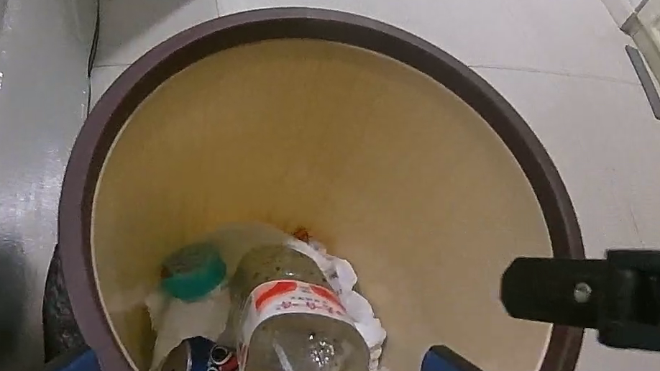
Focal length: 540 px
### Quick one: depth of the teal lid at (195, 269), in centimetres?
Approximately 39.7 centimetres.

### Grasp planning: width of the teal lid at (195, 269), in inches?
Approximately 2.0 inches.

